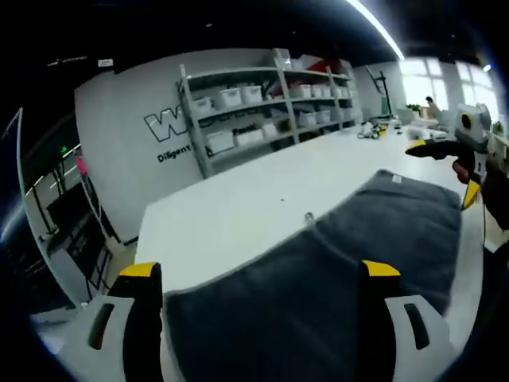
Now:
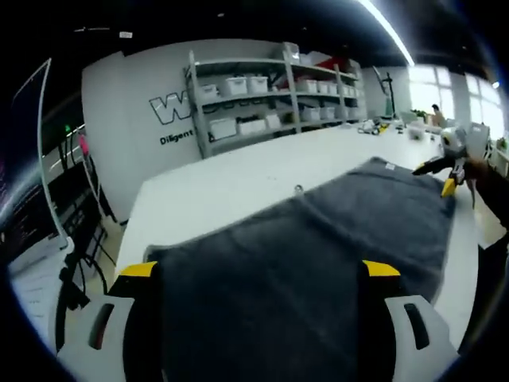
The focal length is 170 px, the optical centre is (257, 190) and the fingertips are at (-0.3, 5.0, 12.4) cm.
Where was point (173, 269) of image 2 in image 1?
[193, 315]
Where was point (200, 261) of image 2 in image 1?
[219, 306]
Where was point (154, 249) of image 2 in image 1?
[171, 295]
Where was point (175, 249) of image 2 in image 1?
[193, 295]
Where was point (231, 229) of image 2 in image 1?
[246, 270]
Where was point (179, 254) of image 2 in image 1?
[198, 301]
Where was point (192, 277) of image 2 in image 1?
[213, 322]
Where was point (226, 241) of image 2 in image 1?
[243, 284]
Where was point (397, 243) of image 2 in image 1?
[409, 269]
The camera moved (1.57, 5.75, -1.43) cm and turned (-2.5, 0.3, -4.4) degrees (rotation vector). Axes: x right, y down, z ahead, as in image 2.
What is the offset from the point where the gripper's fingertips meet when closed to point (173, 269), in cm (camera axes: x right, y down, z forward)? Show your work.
Match in image 1: (193, 315)
Lens distortion: too large to triangulate
Estimated depth ≈ 21.7 cm
Right of the camera ≈ -12.8 cm
Down from the camera ≈ 12.0 cm
Offset = (right, down, depth) - fingertips = (-12.8, 12.0, 21.7) - (-0.3, 5.0, 12.4) = (-12.5, 7.0, 9.3) cm
If I closed now, would that point be between the fingertips? no
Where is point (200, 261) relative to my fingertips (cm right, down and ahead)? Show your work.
Match in image 1: (219, 306)
Lens distortion: too large to triangulate
Estimated depth ≈ 23.2 cm
Right of the camera ≈ -8.7 cm
Down from the camera ≈ 10.7 cm
Offset = (right, down, depth) - fingertips = (-8.7, 10.7, 23.2) - (-0.3, 5.0, 12.4) = (-8.4, 5.7, 10.8) cm
If I closed now, would that point be between the fingertips? no
